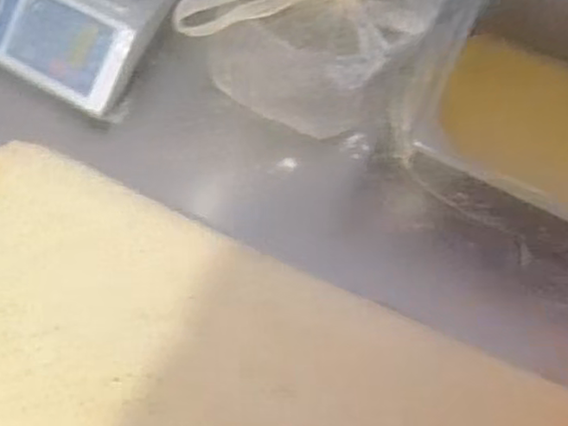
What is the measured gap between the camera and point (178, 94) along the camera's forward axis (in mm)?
718

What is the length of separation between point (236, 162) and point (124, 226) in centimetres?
17.8

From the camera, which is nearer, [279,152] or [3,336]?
[3,336]

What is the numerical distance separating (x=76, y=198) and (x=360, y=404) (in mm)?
313

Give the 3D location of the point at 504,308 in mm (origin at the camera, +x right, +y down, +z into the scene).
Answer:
(201, 89, 732)

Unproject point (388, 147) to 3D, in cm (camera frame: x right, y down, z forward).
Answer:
(10.2, -7.2, 74.1)

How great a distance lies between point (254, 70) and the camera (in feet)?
2.107

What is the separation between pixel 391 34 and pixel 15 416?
0.480 meters

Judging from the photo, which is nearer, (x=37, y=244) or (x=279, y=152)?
(x=37, y=244)

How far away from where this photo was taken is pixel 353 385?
615 mm

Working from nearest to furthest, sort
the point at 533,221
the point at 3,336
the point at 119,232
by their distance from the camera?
the point at 3,336
the point at 119,232
the point at 533,221

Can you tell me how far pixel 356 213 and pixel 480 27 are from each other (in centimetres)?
24.6

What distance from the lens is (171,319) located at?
60.6 centimetres

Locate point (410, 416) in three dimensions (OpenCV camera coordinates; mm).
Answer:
(96, 168, 619)

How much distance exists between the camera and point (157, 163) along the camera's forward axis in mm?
729

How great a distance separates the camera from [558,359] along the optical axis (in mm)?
710

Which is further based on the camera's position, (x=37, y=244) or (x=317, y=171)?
(x=317, y=171)

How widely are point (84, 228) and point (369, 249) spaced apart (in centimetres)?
31.8

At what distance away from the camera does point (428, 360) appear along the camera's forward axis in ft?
2.074

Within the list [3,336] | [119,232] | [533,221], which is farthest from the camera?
[533,221]

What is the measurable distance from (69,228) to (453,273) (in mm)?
395

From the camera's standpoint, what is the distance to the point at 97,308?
0.594 meters

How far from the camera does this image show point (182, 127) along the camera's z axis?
728 millimetres
